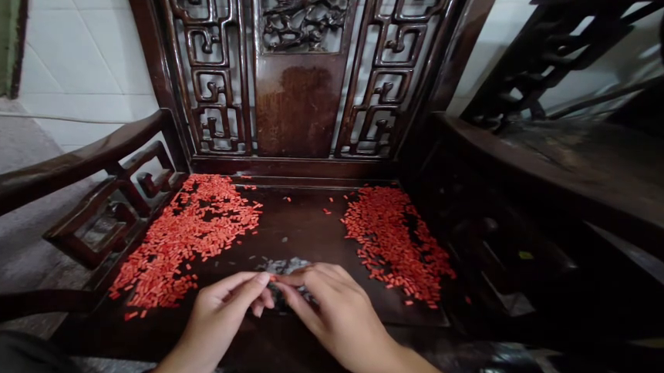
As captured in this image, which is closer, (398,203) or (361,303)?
(361,303)

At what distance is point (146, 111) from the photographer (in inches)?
20.90

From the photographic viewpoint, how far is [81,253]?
255 millimetres

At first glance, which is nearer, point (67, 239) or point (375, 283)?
point (67, 239)

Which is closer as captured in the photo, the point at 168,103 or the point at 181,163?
the point at 168,103

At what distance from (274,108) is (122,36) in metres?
0.358

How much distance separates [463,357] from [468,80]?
66.8 cm

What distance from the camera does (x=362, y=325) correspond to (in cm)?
23.9

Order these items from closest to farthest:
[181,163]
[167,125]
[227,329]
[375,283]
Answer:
1. [227,329]
2. [375,283]
3. [167,125]
4. [181,163]

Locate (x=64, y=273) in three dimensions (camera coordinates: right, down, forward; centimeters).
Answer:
(-82.7, 36.7, 57.2)

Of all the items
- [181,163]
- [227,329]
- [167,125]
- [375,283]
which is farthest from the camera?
[181,163]

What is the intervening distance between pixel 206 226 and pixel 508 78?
652mm

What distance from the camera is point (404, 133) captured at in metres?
0.597

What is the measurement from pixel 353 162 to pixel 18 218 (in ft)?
3.072

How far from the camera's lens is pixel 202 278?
0.357 m

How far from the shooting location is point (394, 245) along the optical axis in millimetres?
490

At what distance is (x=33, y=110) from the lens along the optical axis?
0.459 m

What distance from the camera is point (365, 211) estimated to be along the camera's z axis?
56.2 centimetres

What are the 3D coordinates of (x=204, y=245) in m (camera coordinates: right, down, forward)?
(-0.237, 0.147, 0.410)

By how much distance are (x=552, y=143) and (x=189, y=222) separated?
694 millimetres

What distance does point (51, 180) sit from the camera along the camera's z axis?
203mm

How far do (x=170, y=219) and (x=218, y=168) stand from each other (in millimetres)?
227

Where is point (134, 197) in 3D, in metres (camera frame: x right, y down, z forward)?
(-0.354, 0.027, 0.366)
